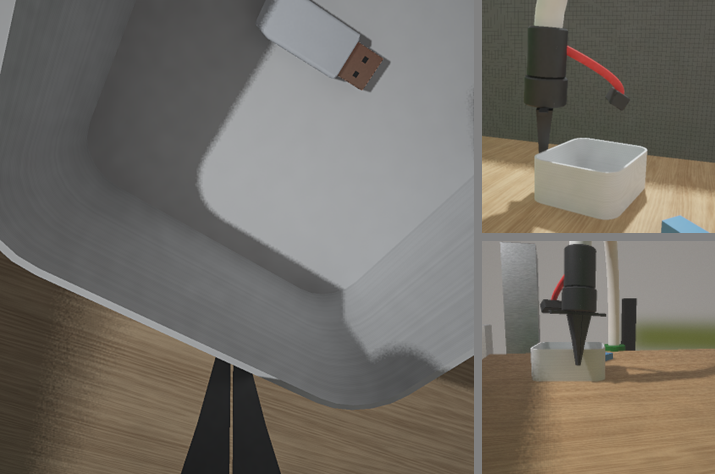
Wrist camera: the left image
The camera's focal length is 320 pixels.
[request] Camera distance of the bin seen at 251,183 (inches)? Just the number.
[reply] 5.9
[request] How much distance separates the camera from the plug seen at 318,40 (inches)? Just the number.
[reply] 4.4
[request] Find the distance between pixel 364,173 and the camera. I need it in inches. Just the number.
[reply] 5.7
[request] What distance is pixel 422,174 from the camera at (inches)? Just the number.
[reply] 5.7
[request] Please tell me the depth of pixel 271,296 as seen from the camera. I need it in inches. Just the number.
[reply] 6.2
